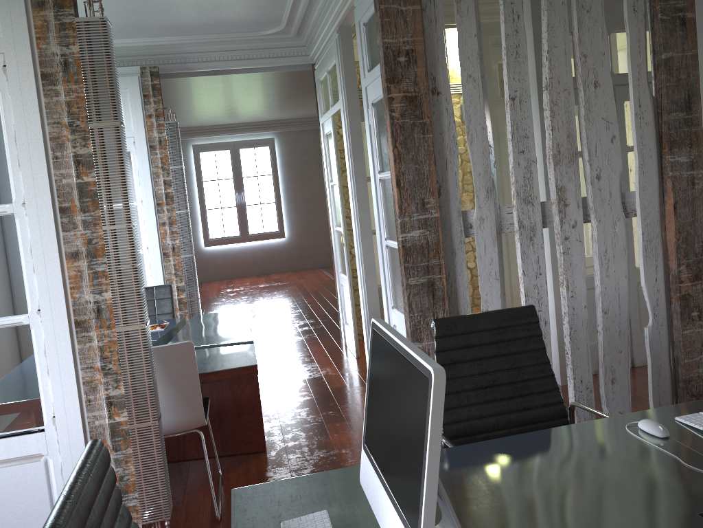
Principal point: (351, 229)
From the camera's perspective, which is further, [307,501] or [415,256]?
[415,256]

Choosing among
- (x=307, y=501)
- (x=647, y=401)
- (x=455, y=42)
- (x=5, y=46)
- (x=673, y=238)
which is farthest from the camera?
(x=455, y=42)

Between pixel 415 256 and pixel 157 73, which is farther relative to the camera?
pixel 157 73

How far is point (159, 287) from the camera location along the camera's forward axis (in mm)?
4916

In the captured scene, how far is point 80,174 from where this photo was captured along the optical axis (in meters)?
2.35

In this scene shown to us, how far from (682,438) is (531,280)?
1024 millimetres

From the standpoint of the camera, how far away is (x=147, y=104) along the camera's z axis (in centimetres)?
535

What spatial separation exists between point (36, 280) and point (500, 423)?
6.03ft

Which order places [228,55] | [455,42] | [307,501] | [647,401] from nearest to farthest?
[307,501] < [647,401] < [228,55] < [455,42]

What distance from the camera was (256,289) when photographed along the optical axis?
33.9 feet

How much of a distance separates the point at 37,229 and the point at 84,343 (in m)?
0.47

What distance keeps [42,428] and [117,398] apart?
31 cm

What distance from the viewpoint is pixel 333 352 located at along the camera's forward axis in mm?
5811

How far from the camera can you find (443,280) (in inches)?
101

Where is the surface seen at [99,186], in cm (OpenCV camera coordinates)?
(-98, -17, 235)

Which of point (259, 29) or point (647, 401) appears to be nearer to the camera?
point (647, 401)

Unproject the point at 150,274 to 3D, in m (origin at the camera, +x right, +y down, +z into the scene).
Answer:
(-1.79, 0.40, 5.43)

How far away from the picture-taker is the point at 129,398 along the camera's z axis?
2.41m

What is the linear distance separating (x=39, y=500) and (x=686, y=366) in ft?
9.33

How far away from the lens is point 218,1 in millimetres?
4476

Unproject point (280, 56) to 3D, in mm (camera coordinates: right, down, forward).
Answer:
(-679, -1659, 5808)

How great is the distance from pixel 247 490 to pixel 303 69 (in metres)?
5.07

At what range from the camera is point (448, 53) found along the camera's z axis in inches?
244
